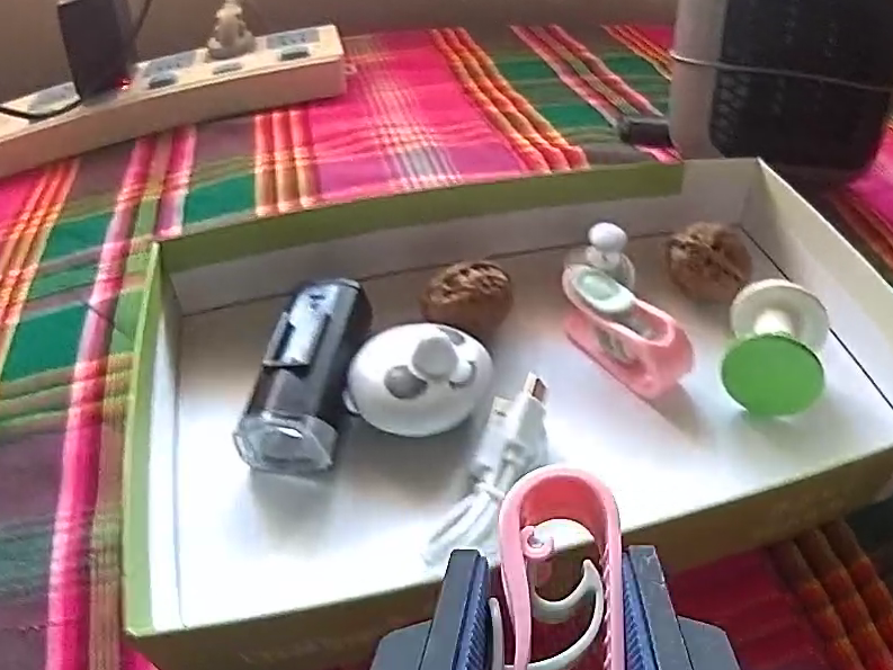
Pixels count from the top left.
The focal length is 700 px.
Q1. A shout from the camera bounces off each object. Which of the white oval gadget @ x=421, y=381 or the pink hook-shaped clip @ x=559, y=492 sends its echo back slower?
A1. the white oval gadget

Q2. From the camera's spot, on which side of the pink hook-shaped clip @ x=559, y=492 should I tell someone to look for the white oval gadget @ x=421, y=381, left or right?
A2. left

Q3. Is the pink hook-shaped clip @ x=559, y=492's pixel column index in the image lower than the white oval gadget @ x=421, y=381's?
A3. no

